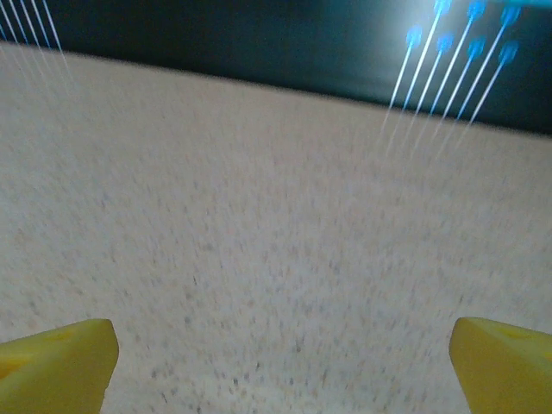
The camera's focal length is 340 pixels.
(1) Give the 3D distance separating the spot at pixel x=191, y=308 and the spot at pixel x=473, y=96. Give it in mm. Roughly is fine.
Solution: 433 mm
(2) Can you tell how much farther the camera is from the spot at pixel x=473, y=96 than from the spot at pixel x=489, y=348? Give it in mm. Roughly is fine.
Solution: 357 mm
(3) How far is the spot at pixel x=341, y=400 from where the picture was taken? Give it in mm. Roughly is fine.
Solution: 195 mm
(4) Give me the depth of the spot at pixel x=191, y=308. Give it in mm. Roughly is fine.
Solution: 227 mm
